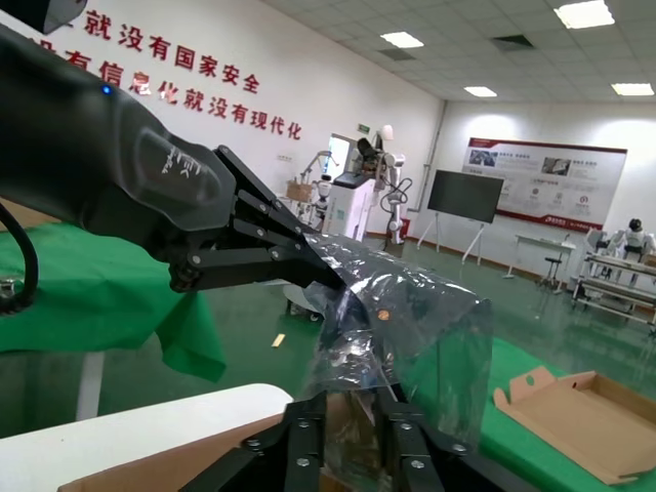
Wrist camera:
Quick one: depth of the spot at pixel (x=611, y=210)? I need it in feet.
The camera is 21.3 ft from the spot at pixel (x=611, y=210).
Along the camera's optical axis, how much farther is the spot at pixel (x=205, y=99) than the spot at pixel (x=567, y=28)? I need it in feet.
Estimated 3.3 ft.
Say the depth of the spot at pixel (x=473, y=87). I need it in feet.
24.6 ft.
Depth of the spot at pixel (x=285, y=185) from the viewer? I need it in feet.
22.5 ft, roughly.
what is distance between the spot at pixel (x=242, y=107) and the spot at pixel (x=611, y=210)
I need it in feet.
About 20.2 ft apart.
